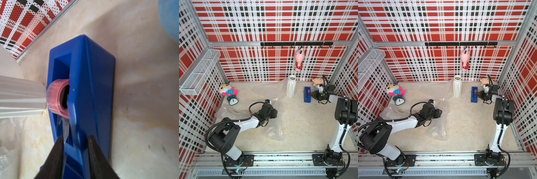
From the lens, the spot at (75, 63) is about 3.5 inches away.
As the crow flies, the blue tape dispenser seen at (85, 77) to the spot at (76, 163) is 3.2 inches.
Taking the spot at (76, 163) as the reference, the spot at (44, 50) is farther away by 6.7 inches.
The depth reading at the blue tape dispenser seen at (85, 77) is 3.7 inches.
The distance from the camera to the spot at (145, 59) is 4.8 inches.
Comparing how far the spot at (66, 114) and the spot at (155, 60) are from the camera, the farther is the spot at (155, 60).
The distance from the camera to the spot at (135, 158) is 4.6 inches.
